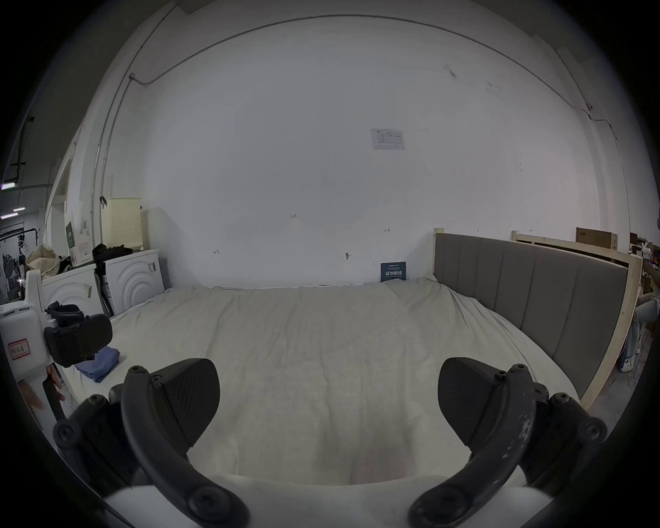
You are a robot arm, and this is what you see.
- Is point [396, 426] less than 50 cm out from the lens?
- Yes.
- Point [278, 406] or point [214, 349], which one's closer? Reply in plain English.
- The nearer one is point [278, 406].
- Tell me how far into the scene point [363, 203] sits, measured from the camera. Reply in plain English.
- Roughly 120.2 cm from the viewpoint.
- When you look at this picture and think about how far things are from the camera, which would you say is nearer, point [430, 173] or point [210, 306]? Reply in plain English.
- Point [210, 306] is nearer.
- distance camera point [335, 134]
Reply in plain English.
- Maybe 112.0 cm.
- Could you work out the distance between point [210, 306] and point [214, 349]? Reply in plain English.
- Estimated: 44.2 cm.
